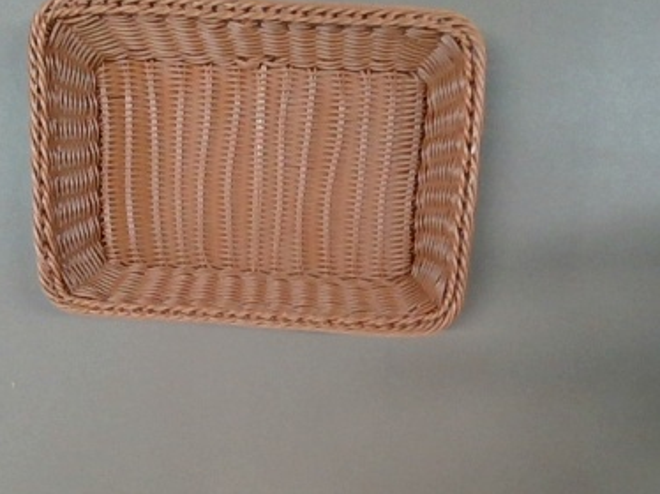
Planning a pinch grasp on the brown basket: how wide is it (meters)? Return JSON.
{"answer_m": 0.245}
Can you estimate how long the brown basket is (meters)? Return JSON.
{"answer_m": 0.347}
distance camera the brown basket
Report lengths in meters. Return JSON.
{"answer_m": 0.505}
